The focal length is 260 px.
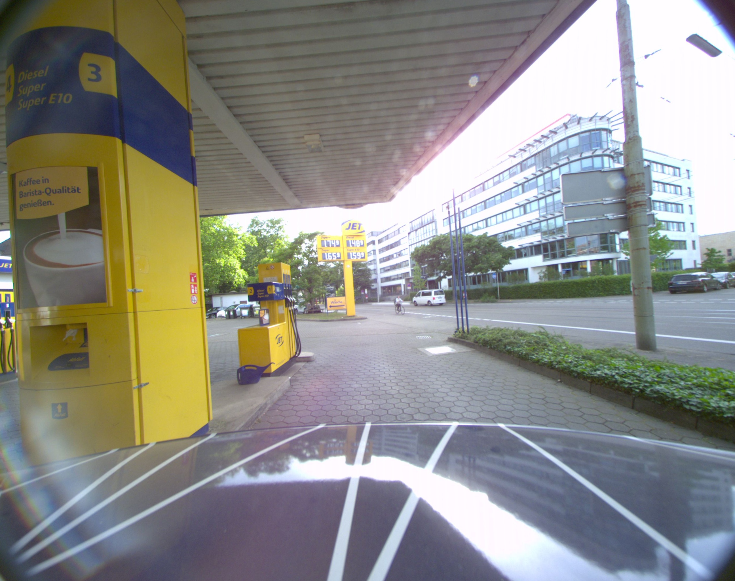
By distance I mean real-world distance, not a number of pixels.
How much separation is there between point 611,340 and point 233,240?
1540 inches

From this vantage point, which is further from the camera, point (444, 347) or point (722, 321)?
point (722, 321)

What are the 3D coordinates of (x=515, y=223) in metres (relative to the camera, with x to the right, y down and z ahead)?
(22.00, -10.56, 38.82)

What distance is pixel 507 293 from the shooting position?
104ft

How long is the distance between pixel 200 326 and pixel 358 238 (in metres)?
19.0

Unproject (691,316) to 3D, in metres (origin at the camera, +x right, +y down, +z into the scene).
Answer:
(13.93, 0.99, 11.13)

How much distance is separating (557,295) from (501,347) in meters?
26.3

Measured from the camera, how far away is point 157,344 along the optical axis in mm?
2208

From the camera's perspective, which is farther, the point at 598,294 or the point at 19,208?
the point at 598,294

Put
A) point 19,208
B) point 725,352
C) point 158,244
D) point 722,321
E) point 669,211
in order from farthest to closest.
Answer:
point 669,211 > point 722,321 > point 725,352 > point 158,244 > point 19,208

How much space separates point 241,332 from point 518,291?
2925cm

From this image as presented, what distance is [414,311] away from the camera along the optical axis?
25473mm

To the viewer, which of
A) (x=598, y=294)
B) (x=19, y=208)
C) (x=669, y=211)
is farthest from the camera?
(x=669, y=211)

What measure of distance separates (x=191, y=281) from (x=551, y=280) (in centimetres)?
3765

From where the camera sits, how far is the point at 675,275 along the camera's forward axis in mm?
25566

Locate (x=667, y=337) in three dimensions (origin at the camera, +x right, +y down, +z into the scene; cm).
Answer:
(915, 135, 790)

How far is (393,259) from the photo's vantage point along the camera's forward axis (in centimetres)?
7469

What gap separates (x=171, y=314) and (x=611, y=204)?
8.92m

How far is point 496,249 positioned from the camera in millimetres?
30350

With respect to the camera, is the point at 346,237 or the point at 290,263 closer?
the point at 346,237

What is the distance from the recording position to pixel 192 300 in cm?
267

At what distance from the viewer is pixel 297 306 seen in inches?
1160

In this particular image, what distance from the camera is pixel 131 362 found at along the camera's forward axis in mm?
1972
